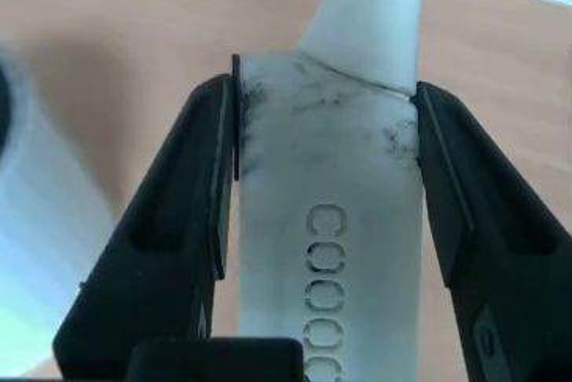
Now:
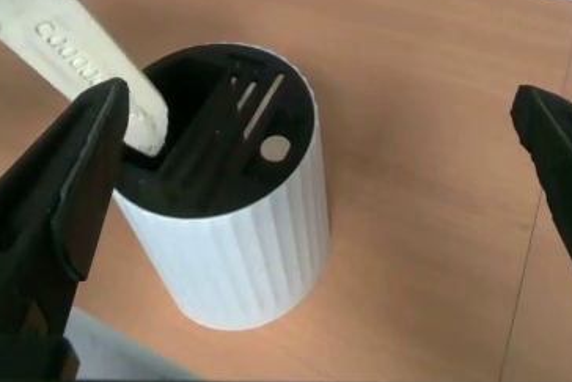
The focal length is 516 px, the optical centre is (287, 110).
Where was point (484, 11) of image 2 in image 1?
out of view
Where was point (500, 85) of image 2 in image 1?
hidden
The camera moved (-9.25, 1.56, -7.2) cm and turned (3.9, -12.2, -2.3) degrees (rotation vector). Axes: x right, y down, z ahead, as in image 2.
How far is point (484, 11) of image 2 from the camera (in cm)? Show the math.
In image 1: out of view, so can't triangulate
Depth by eye ≈ 69.3 cm
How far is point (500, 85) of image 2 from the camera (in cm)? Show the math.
In image 1: hidden, so can't triangulate
Depth by eye ≈ 61.7 cm
